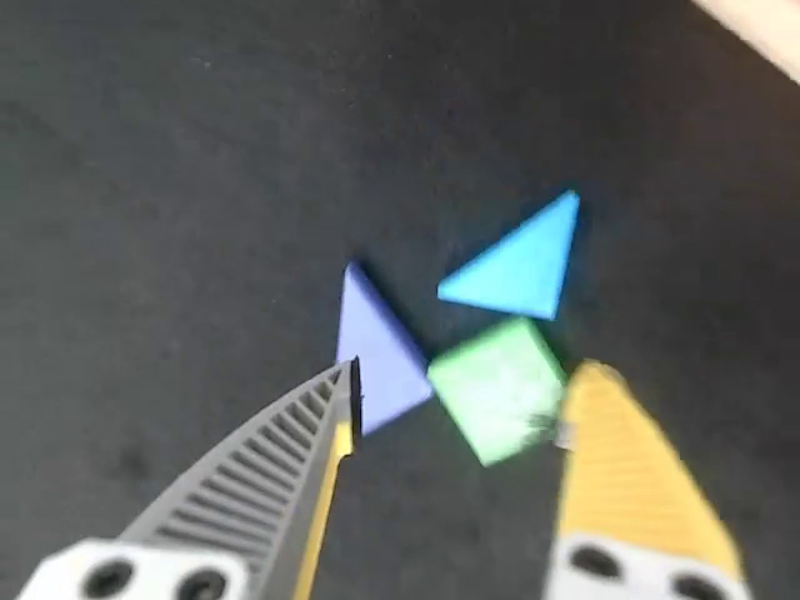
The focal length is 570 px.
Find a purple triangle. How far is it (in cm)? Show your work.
Location: (378, 354)
Opposite edges: (346, 265), (401, 414)
Apparent span = √((401 − 346)² + (414 − 265)²) = 159 px
Real span ≈ 5.1 cm
Depth = focal length × real span / apparent span = 570 × 5.1 / 159 = 18.3 cm
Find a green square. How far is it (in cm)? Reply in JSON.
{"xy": [499, 391], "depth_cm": 16.3}
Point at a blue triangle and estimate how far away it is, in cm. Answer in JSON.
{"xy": [519, 265], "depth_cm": 15.7}
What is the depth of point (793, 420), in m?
0.152
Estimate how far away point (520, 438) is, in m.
0.166
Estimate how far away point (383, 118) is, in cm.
16.3
